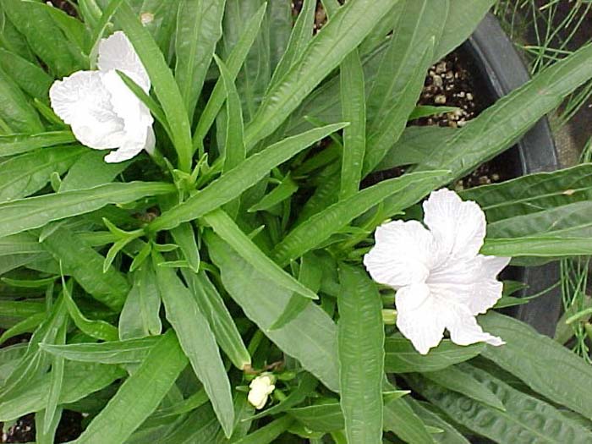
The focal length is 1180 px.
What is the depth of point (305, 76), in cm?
41.2
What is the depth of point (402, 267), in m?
0.388
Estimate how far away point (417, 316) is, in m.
0.387
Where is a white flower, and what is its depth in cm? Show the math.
Pixel: (438, 272)
Edges: (431, 193), (453, 342)
Size in the image = √((453 − 431)² + (342 − 193)²) = 151 px
True size ≈ 5.0 cm
Depth = focal length × true size ÷ size in the image = 1180 × 5.0 ÷ 151 = 39.1 cm
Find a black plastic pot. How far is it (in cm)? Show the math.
Pixel: (519, 158)
Edges: (491, 16), (552, 333)
Size in the image = √((552 − 491)² + (333 − 16)²) = 323 px
True size ≈ 14.1 cm
Depth = focal length × true size ÷ size in the image = 1180 × 14.1 ÷ 323 = 51.5 cm
